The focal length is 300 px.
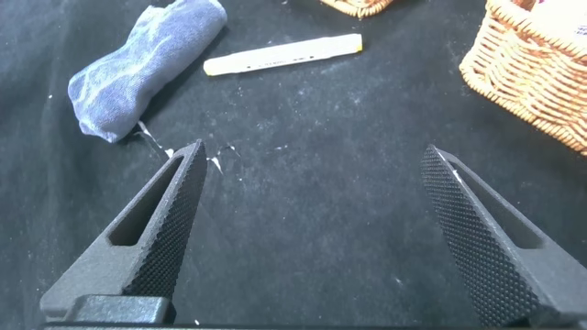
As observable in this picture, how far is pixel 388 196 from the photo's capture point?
0.211 metres

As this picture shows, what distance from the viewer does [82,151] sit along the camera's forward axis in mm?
303

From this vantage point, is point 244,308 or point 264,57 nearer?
point 244,308

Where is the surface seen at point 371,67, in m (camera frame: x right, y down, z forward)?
(0.070, -0.088, 0.260)

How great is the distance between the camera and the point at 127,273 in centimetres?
7.1

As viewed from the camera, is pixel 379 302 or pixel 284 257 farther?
pixel 284 257

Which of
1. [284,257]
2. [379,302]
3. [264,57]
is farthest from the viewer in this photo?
[264,57]

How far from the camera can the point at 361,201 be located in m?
0.215

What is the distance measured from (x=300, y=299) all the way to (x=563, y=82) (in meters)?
0.207

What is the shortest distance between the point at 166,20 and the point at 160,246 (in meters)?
0.303

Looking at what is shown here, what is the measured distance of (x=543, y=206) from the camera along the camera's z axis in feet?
0.606

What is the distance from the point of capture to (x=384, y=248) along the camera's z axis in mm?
198

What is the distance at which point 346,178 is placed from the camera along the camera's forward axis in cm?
22.5

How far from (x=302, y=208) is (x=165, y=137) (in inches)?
6.11

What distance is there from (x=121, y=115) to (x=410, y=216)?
266mm

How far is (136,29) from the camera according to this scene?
1.105 ft

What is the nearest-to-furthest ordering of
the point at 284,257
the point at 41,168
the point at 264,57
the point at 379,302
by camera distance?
1. the point at 379,302
2. the point at 284,257
3. the point at 264,57
4. the point at 41,168

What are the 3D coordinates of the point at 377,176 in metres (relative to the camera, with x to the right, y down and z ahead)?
(0.063, 0.006, 0.219)

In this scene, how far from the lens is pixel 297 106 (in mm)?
263

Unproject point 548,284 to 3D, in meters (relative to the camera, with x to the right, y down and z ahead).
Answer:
(0.060, 0.027, 0.069)

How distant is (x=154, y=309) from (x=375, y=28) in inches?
11.34

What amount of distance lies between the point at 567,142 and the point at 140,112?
347 mm
